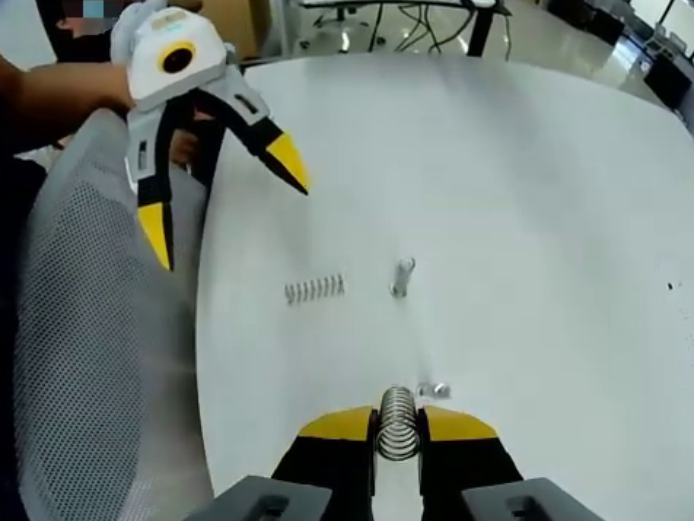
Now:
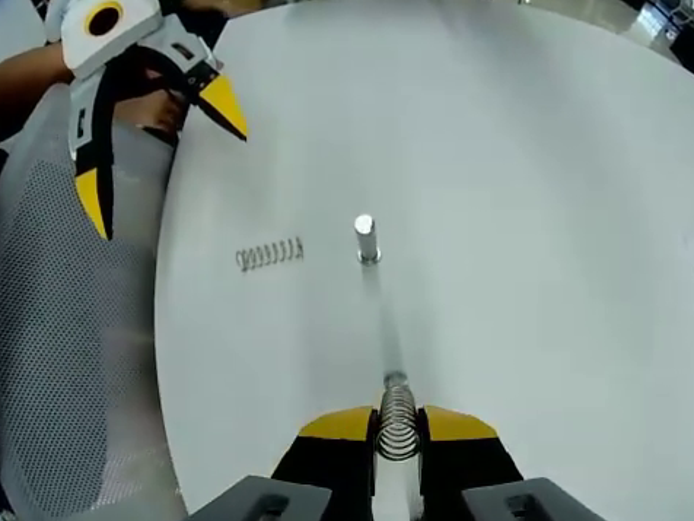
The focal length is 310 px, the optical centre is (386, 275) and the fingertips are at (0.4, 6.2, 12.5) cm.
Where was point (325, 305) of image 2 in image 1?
[366, 332]
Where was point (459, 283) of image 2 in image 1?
[472, 311]
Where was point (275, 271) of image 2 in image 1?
[319, 304]
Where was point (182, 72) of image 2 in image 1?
[247, 124]
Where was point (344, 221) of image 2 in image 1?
[378, 259]
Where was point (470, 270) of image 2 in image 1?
[480, 299]
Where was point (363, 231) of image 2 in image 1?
[406, 267]
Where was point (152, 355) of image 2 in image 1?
[193, 383]
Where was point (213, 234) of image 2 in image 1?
[258, 270]
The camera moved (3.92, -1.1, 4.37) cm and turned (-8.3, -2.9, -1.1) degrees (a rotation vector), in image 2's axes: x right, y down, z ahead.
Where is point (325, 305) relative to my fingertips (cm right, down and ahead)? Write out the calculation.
Same point in image 1: (366, 332)
Lens distortion: small
With the camera's turn undone = (366, 332) rotated by (8.3, 2.9, 1.1) degrees = (381, 286)
Disparity in x = 381 - 325 = 56 px
Pixels from centre = 381 - 386 = -5 px
Depth = (focal length * move right - pixels from centre * move ahead) / disparity = (310 * 3.92 - (-5) * 4.37) / 56 = (1215.2 - (-21.85)) / 56 = 1237.05 / 56 = 22.1 cm
Right of the camera = (x - centre x) * depth / focal length = (325 - 386) * 22.1 / 310 = -4.3 cm
Down from the camera = (y - centre y) * depth / focal length = (305 - 275) * 22.1 / 310 = 2.1 cm
From the fingertips = (right, down, depth) - fingertips = (-4.3, 2.1, 22.1) - (0.4, 6.2, 12.5) = (-4.7, -4.1, 9.6) cm
If I closed now, would that point be between the fingertips? no
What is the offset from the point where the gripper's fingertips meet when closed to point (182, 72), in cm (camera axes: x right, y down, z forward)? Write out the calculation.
Same point in image 1: (247, 124)
Lens distortion: too large to triangulate
Depth by eye ≈ 13.8 cm
Right of the camera ≈ -13.5 cm
Down from the camera ≈ -13.5 cm
From the fingertips = (right, down, depth) - fingertips = (-13.5, -13.5, 13.8) - (0.4, 6.2, 12.5) = (-13.9, -19.7, 1.3) cm
If I closed now, would that point be between the fingertips? no
